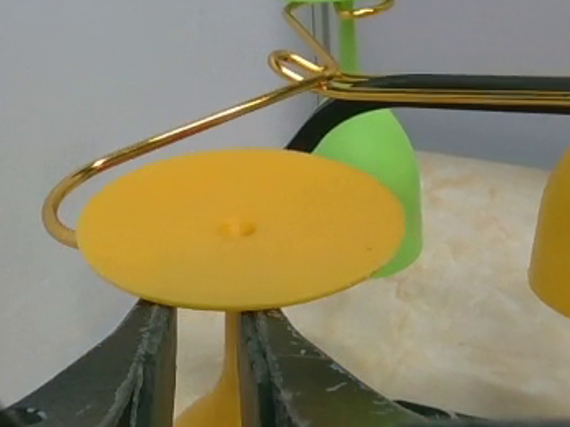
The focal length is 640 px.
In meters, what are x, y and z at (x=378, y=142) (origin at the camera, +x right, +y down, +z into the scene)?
(0.052, -0.040, 0.373)

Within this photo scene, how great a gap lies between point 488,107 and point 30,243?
0.34 metres

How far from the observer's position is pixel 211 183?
0.530 ft

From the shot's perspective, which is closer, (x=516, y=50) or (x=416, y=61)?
(x=516, y=50)

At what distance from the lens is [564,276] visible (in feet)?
1.16

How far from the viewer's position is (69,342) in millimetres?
498

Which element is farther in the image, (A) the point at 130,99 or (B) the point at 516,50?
(B) the point at 516,50

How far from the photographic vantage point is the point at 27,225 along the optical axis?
43.8 cm

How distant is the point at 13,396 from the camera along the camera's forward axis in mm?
452

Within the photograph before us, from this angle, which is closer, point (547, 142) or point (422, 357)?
point (422, 357)

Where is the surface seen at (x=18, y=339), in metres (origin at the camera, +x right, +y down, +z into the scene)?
(-0.194, 0.092, 0.449)

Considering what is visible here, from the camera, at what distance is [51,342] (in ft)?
1.57

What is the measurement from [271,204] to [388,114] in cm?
24.6

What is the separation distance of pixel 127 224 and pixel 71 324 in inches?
15.20

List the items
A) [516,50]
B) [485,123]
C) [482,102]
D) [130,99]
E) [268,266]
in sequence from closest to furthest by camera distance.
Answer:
[268,266] < [482,102] < [130,99] < [516,50] < [485,123]

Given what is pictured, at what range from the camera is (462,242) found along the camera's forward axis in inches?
24.13

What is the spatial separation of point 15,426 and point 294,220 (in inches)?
4.37

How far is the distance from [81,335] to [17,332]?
0.07 meters

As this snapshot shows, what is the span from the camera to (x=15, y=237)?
1.413 ft

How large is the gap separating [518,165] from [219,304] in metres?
0.65

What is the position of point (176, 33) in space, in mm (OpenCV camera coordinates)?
(-94, -156, 549)

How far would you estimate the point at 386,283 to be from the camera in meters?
0.57

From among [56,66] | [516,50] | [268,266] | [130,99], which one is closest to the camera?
[268,266]
